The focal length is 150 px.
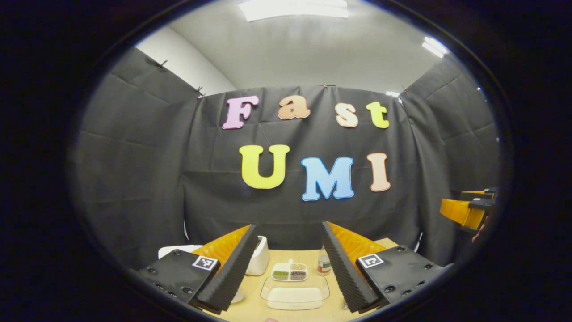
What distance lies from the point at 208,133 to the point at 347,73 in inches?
104.47

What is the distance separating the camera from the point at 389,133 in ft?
3.04

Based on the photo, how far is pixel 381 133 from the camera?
945 millimetres

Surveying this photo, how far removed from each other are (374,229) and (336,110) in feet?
3.62

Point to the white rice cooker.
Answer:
(167, 251)

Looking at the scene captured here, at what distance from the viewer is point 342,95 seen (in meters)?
1.05

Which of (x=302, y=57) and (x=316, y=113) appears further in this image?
(x=302, y=57)

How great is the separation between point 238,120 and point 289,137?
0.46 m

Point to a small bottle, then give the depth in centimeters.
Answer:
(324, 264), 40.4 centimeters

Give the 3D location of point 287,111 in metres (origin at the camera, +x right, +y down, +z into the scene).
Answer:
(0.003, -0.468, 1.069)

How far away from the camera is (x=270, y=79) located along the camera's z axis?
8.263ft

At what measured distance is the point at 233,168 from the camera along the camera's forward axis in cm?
99.1

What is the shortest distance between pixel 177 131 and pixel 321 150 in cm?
122.2

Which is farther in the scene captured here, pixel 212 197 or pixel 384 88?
pixel 384 88

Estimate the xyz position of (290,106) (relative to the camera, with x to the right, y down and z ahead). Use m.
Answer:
(0.032, -0.523, 1.077)

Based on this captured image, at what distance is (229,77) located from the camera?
2.38 meters

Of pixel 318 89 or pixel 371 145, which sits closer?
pixel 371 145

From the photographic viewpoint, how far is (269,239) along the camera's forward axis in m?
0.89

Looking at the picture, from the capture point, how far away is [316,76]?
7.634 ft
